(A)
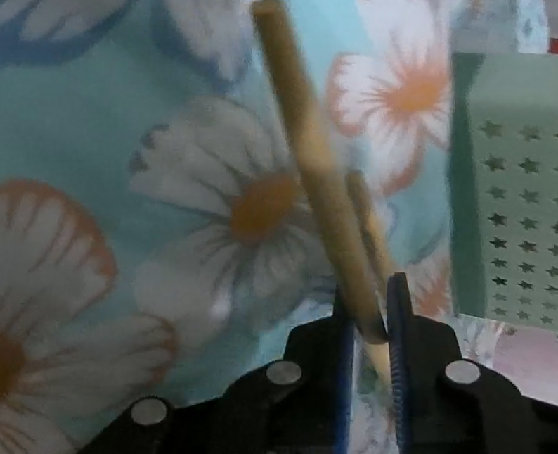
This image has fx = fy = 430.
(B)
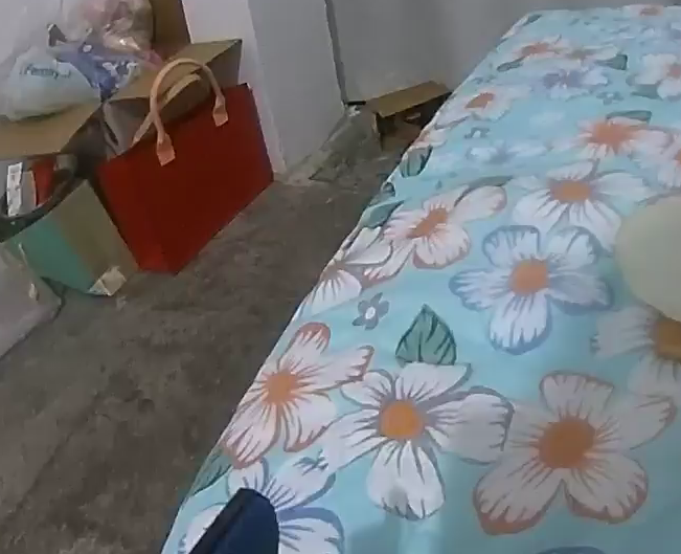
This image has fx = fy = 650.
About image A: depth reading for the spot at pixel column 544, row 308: 0.227 metres
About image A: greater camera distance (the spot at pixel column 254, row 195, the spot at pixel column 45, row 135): the spot at pixel column 254, row 195
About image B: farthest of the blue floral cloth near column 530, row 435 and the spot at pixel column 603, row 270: the spot at pixel column 603, row 270
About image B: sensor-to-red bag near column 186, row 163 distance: 1.286 metres
